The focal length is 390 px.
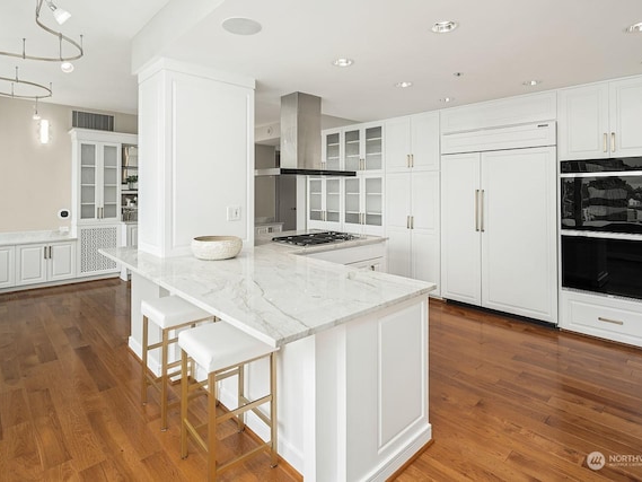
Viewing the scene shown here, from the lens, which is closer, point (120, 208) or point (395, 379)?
point (395, 379)

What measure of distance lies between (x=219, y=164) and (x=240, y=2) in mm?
1299

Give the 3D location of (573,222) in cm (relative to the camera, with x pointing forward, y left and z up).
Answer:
(373, -239, 17)

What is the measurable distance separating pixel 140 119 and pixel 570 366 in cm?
393

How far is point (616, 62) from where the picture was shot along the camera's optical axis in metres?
3.05

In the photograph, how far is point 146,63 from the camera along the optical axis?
289 centimetres

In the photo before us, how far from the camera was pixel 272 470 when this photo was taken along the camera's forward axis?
1884 mm

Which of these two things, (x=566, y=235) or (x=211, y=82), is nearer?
(x=211, y=82)

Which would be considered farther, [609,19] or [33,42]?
[33,42]

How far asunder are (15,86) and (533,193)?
235 inches

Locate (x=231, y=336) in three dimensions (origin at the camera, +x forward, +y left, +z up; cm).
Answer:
(180, 41, -44)

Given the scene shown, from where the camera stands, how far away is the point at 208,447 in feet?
5.61

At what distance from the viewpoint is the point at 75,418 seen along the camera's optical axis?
2.27 meters

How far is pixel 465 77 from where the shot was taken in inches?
133

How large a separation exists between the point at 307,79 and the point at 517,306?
10.2 ft

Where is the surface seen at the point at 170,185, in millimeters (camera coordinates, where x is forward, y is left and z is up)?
(2873, 1113, 410)

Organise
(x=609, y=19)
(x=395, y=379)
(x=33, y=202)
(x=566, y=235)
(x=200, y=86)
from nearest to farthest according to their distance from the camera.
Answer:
(x=395, y=379) → (x=609, y=19) → (x=200, y=86) → (x=566, y=235) → (x=33, y=202)

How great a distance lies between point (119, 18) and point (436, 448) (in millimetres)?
3426

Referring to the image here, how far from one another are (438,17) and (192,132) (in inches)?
72.8

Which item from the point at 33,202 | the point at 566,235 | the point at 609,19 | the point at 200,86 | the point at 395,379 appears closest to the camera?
the point at 395,379

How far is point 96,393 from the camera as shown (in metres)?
2.56

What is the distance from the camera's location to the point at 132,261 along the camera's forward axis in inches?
107

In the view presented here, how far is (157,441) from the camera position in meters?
2.07
